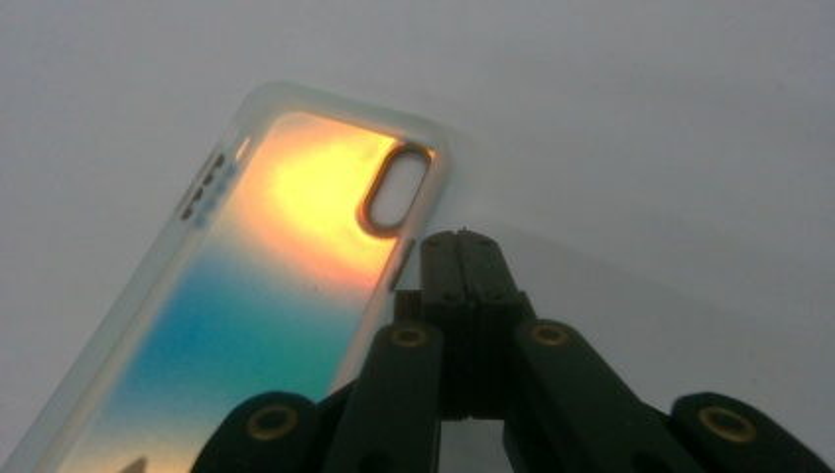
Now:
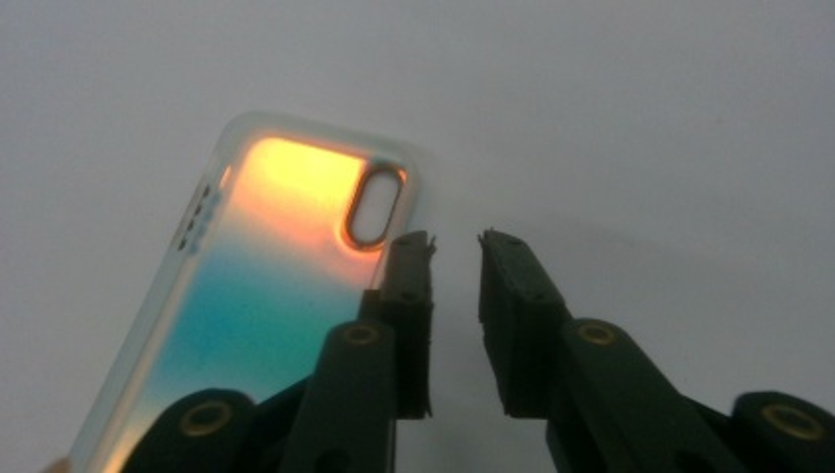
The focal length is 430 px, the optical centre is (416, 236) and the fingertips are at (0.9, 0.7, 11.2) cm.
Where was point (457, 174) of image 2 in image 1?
[491, 155]
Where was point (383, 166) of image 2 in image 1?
[411, 146]
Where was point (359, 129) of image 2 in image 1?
[385, 106]
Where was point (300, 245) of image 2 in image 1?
[312, 227]
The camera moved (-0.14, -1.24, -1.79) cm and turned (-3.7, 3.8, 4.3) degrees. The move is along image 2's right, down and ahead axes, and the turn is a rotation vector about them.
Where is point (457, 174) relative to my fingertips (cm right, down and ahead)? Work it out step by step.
Same point in image 1: (491, 155)
Lens distortion: small
Without the rotation = (491, 155) rotated by (3.7, -3.8, -4.3) degrees = (455, 122)
Shift in y = 122 - 174 = -52 px
Pixels from centre = 122 - 236 = -114 px
Depth = (focal length · move down - pixels from centre · move ahead) / shift = (430 · (-1.24) - (-114) · (-1.79)) / (-52) = (-533.2 - 204.06) / (-52) = -737.26 / (-52) = 14.2 cm
Right of the camera = (x - centre x) · depth / focal length = (457 - 416) · 14.2 / 430 = 1.4 cm
Down from the camera = (y - centre y) · depth / focal length = (174 - 236) · 14.2 / 430 = -2.0 cm
From the fingertips = (right, down, depth) - fingertips = (1.4, -2.0, 14.2) - (0.9, 0.7, 11.2) = (0.5, -2.7, 3.0) cm
Between the fingers? no
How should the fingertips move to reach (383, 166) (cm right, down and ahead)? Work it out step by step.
Same point in image 1: (411, 146)
Lens distortion: small
Without the rotation = (411, 146) rotated by (3.7, -3.8, -4.3) degrees = (374, 118)
Shift in y = 118 - 166 = -48 px
Pixels from centre = 118 - 236 = -118 px
Depth = (focal length · move down - pixels from centre · move ahead) / shift = (430 · (-1.24) - (-118) · (-1.79)) / (-48) = (-533.2 - 211.22) / (-48) = -744.42 / (-48) = 15.5 cm
Right of the camera = (x - centre x) · depth / focal length = (383 - 416) · 15.5 / 430 = -1.2 cm
Down from the camera = (y - centre y) · depth / focal length = (166 - 236) · 15.5 / 430 = -2.5 cm
From the fingertips = (right, down, depth) - fingertips = (-1.2, -2.5, 15.5) - (0.9, 0.7, 11.2) = (-2.1, -3.2, 4.3) cm
Between the fingers? no
